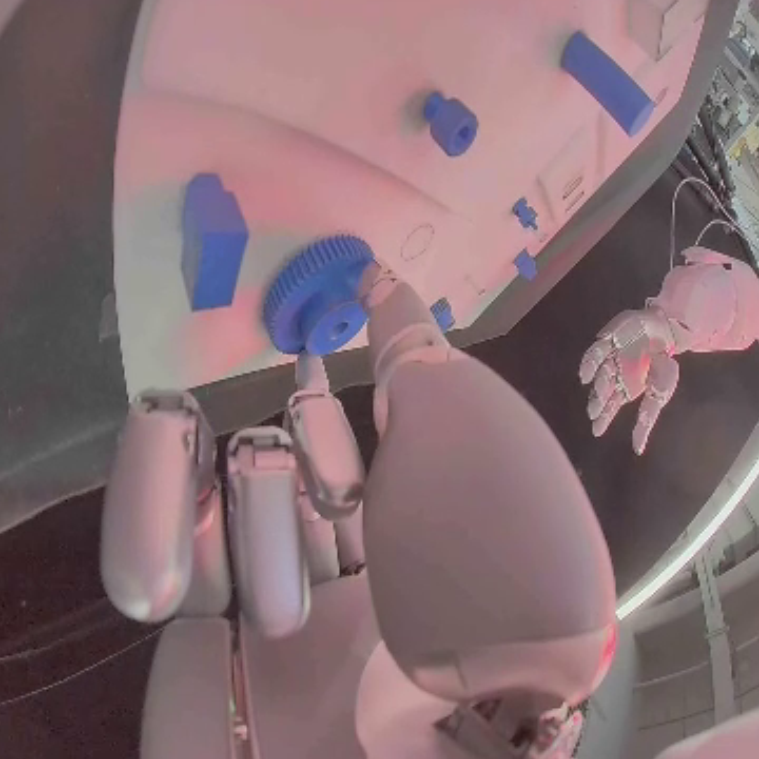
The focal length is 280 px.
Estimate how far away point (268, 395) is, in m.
0.20
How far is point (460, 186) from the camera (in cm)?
12.9
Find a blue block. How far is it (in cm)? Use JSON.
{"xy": [209, 235], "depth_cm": 5.4}
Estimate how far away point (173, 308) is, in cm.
8.6
